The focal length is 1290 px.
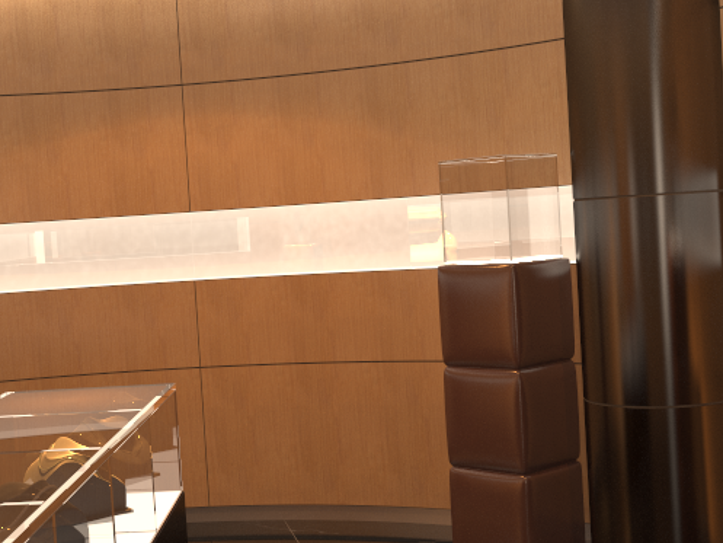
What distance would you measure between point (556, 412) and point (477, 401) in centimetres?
37

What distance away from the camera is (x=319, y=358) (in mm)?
7479

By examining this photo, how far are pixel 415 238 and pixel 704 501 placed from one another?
8.23 ft

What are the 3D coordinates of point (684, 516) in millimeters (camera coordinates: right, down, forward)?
(1266, 965, 5248)

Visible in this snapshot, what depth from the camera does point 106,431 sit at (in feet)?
11.2

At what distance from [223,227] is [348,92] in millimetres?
1070

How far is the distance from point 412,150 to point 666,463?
2613 millimetres

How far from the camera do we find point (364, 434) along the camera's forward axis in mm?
7434

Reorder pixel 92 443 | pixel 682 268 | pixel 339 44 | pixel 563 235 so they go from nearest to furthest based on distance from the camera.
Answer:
pixel 92 443
pixel 682 268
pixel 563 235
pixel 339 44

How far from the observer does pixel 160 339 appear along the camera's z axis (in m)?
7.55

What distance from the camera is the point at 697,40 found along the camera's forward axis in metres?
5.21

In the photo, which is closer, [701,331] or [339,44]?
[701,331]

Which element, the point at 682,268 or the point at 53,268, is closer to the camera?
the point at 682,268

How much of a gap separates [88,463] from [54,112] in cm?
482

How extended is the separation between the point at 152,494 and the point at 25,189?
13.2 ft

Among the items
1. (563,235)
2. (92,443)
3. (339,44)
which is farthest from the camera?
(339,44)

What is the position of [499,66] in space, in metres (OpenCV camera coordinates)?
(0.72, -1.09, 6.95)

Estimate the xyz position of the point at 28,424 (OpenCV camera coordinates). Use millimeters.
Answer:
(-953, 438, 3621)

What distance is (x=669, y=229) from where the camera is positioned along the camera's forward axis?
17.1 feet

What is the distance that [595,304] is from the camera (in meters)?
5.37

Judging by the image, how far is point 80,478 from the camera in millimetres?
2812

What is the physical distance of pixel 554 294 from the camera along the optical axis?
6.20 meters

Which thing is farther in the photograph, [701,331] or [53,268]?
[53,268]
